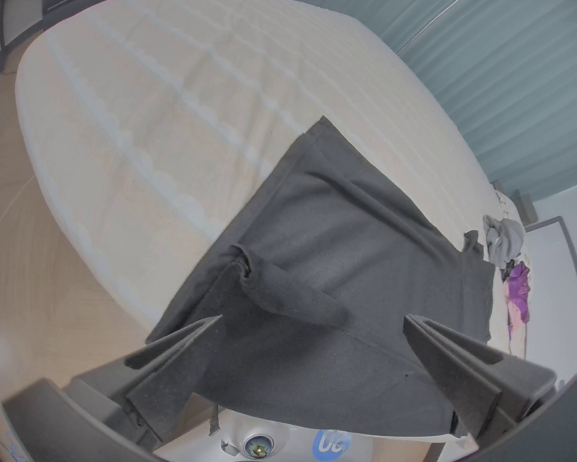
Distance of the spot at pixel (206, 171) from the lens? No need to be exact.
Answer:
The camera is 6 in from the spot at pixel (206, 171).
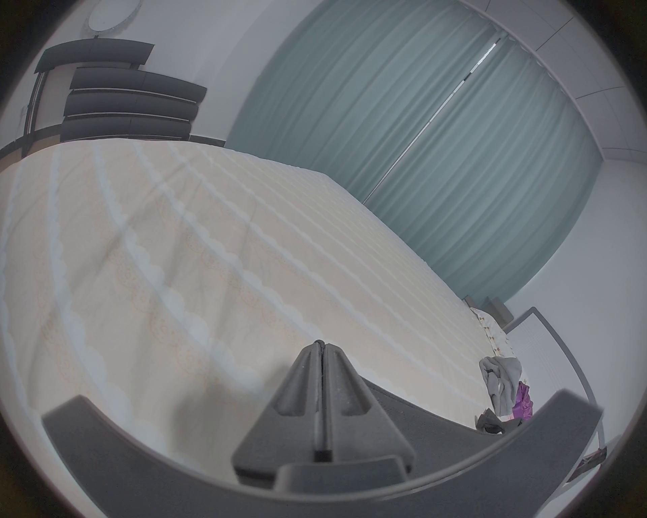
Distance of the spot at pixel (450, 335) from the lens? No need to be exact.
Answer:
The camera is 16 in from the spot at pixel (450, 335).
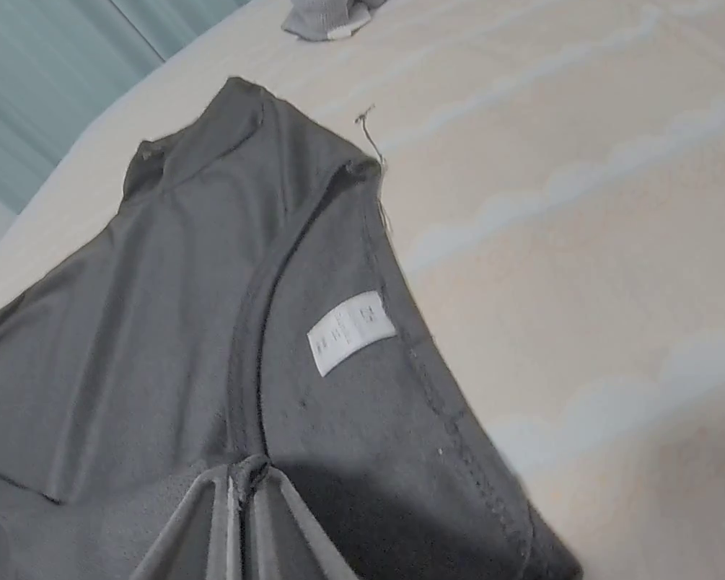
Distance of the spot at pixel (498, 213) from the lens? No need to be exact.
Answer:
The camera is 6 in from the spot at pixel (498, 213).
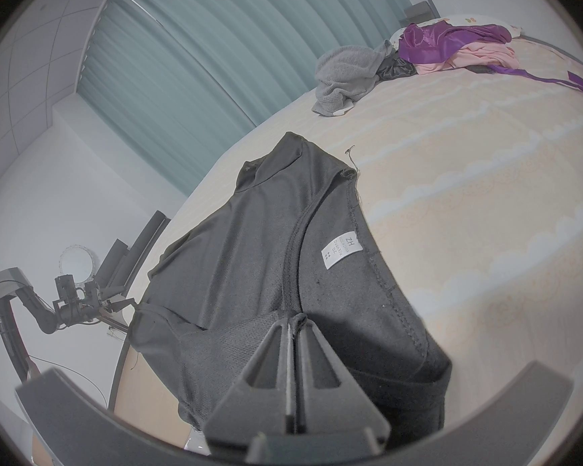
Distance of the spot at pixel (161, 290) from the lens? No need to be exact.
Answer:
The camera is 12 in from the spot at pixel (161, 290).
